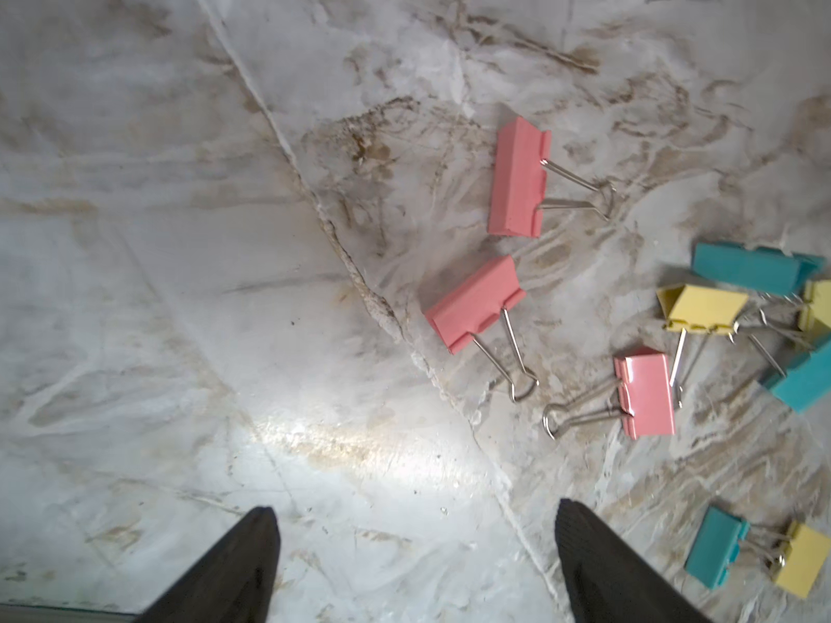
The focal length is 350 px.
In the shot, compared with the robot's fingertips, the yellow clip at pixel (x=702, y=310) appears higher.
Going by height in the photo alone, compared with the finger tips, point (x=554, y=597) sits lower.
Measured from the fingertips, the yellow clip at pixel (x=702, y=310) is 22.0 centimetres away.
